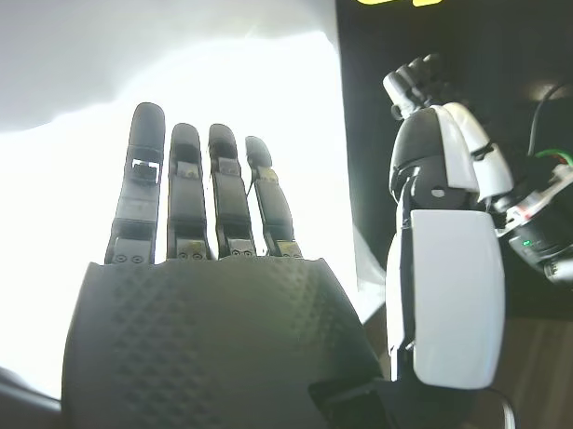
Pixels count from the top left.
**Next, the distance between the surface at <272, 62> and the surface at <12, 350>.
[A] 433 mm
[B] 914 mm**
A

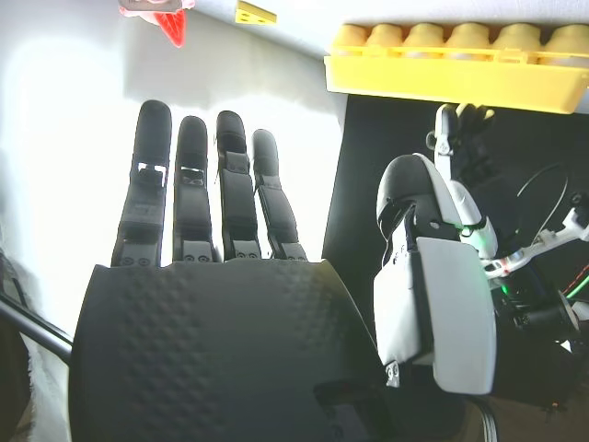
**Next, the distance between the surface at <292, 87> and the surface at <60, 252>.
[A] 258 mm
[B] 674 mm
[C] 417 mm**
C

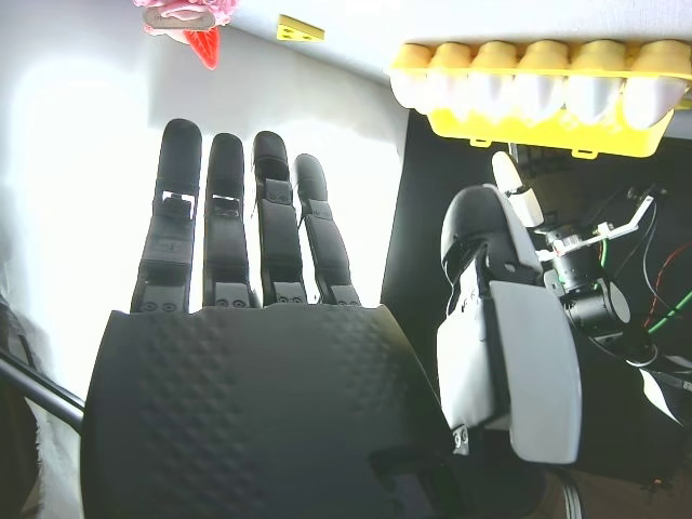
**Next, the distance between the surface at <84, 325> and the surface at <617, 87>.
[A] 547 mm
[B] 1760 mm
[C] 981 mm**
A

